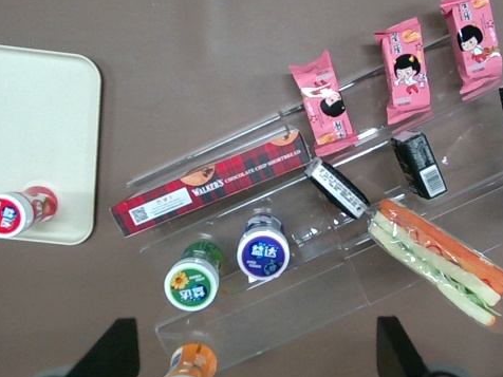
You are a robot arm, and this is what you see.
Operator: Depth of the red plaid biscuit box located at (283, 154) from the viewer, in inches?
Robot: About 18.4 in from the camera.
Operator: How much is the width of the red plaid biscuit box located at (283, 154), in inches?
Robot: roughly 1.6 in
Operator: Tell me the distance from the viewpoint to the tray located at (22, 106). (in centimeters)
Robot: I'd estimate 55.5 cm.
